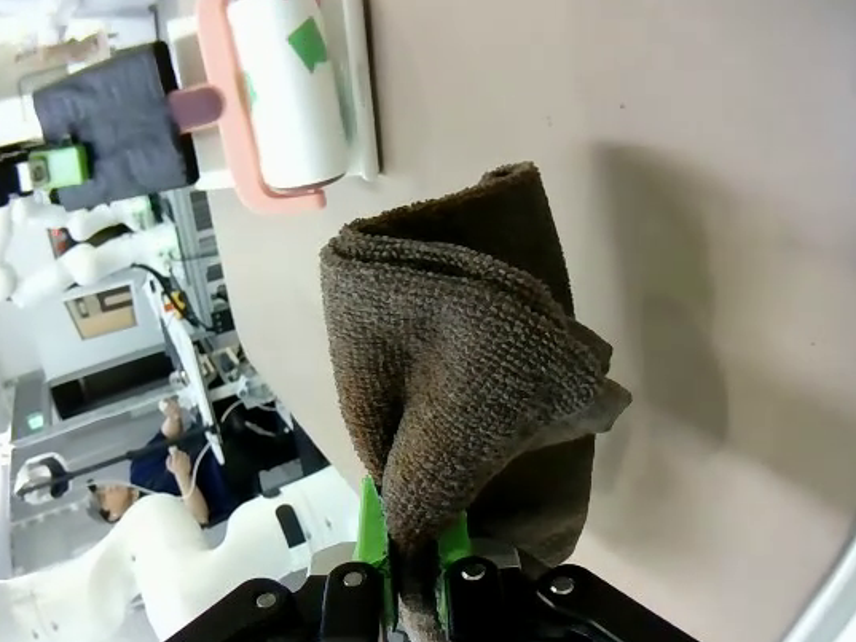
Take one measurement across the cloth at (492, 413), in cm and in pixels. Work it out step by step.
Physical size ~ 6.0 cm
Edges: (357, 453), (609, 380)
Size in the image = sqrt((609 - 357)**2 + (453 - 380)**2) = 262 px
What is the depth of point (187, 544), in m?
0.665
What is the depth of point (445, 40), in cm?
23.1
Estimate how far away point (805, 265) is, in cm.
12.8
